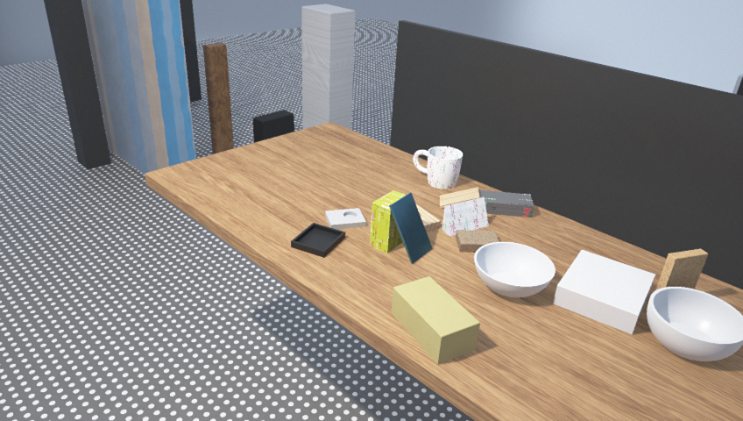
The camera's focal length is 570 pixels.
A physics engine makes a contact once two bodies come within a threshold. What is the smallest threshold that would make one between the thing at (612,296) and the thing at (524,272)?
11 mm
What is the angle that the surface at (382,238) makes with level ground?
90 deg
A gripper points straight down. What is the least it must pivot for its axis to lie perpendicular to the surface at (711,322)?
59 deg
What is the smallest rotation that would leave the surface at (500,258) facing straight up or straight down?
55 deg
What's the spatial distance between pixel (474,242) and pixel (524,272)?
102 mm
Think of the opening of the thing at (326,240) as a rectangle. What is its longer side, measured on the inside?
66 mm
